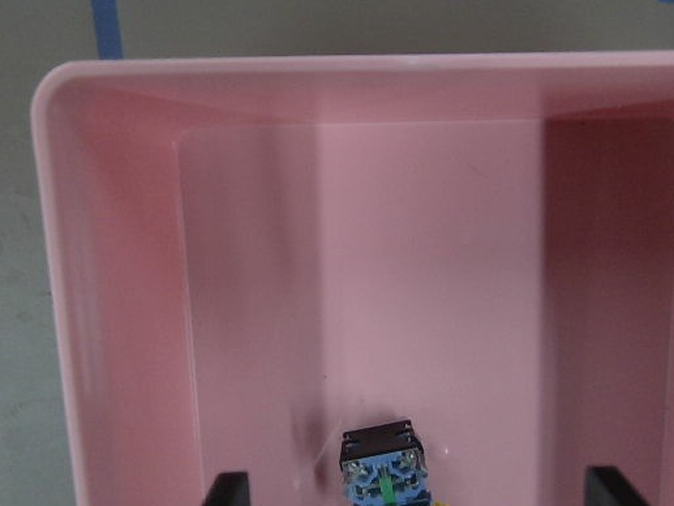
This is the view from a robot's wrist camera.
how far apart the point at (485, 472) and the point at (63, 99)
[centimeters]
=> 22.8 cm.
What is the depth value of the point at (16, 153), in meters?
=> 0.257 m.
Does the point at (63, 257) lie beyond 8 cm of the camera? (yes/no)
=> Yes.
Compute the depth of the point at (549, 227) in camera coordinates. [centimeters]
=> 25.8 cm.
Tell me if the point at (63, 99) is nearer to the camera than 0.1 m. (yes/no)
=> No.
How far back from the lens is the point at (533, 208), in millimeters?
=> 257 mm.
